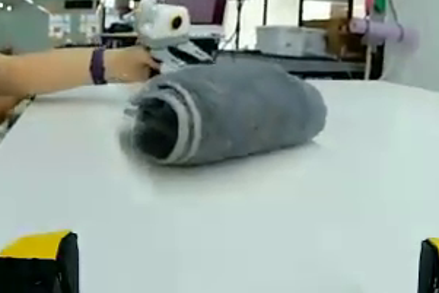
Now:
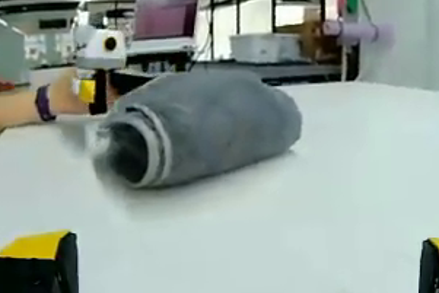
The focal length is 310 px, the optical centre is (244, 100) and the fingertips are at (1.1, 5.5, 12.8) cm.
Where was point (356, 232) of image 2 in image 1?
[371, 225]
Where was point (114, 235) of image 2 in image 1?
[135, 212]
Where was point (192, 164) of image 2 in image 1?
[219, 141]
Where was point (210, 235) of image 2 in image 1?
[234, 214]
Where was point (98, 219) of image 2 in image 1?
[120, 195]
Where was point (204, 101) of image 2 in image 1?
[235, 85]
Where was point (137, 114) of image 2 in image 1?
[170, 91]
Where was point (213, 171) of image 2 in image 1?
[240, 153]
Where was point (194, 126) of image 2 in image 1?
[224, 106]
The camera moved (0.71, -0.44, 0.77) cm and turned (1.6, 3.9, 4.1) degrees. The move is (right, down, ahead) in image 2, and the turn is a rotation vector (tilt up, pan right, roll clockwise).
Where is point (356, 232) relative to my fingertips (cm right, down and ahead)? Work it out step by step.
In image 1: (371, 225)
Lens distortion: too large to triangulate
Depth ≈ 18.2 cm
Right of the camera ≈ 7.4 cm
Down from the camera ≈ 8.7 cm
From the fingertips = (right, down, depth) - fingertips = (7.4, 8.7, 18.2) - (1.1, 5.5, 12.8) = (6.3, 3.2, 5.4) cm
Is that point where the fingertips would close? no
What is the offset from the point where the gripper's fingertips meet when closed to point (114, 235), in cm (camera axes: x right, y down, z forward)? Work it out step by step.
In image 1: (135, 212)
Lens distortion: too large to triangulate
Depth ≈ 17.6 cm
Right of the camera ≈ -8.5 cm
Down from the camera ≈ 8.8 cm
From the fingertips = (right, down, depth) - fingertips = (-8.5, 8.8, 17.6) - (1.1, 5.5, 12.8) = (-9.6, 3.3, 4.8) cm
Is that point where the fingertips would close? no
